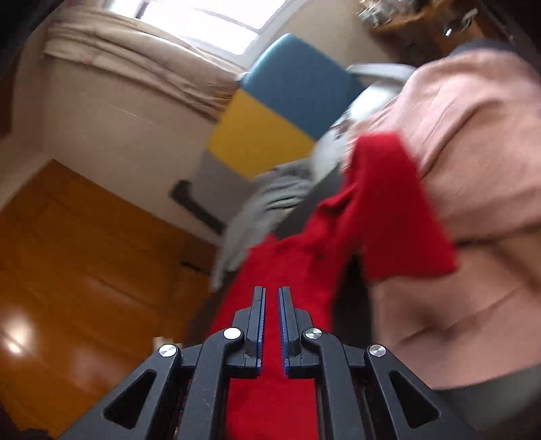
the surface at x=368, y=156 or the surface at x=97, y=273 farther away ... the surface at x=97, y=273
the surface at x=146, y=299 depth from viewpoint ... 118.4 centimeters
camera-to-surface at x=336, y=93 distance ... 71.0 centimeters
